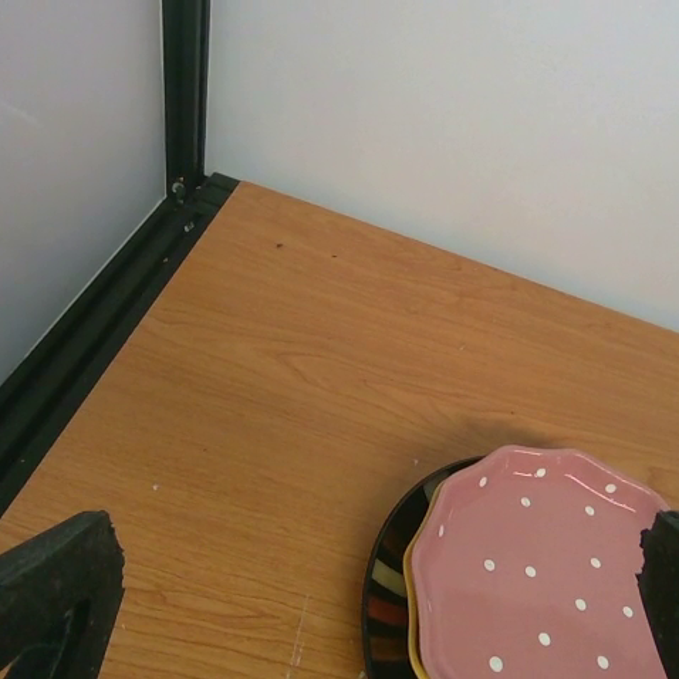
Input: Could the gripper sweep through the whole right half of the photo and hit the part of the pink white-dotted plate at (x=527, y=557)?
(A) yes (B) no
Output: A
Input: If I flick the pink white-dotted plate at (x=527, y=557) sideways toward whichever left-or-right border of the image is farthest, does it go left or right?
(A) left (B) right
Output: A
